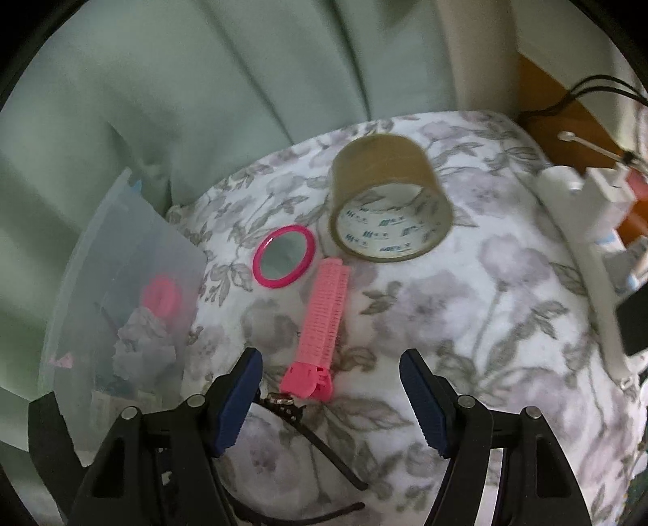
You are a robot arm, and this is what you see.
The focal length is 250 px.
Q1. depth check: the spot at pixel (343, 428) vs the spot at pixel (235, 301), which is farther
A1. The spot at pixel (235, 301)

Q2. Estimate how far from the lens the spot at pixel (403, 107) is.
A2. 0.245 meters

Q3. Note to self: check how much farther the spot at pixel (150, 322) is from the camera than the spot at pixel (536, 261).
A3. 0.075 meters

Q4. distance the spot at pixel (150, 322) and the spot at pixel (343, 428)
A4. 0.206 meters

Q5. Can you tell me whether the spot at pixel (435, 331) or the spot at pixel (381, 93) is closer to the camera?
A5. The spot at pixel (435, 331)

Q6. Report the point-to-point distance between the spot at pixel (435, 331) and the spot at pixel (381, 93).
A6. 0.267 meters

Q7. Not the pixel distance, the real one: how far is the spot at pixel (403, 107) from the spot at pixel (536, 261)?
A7. 0.241 meters

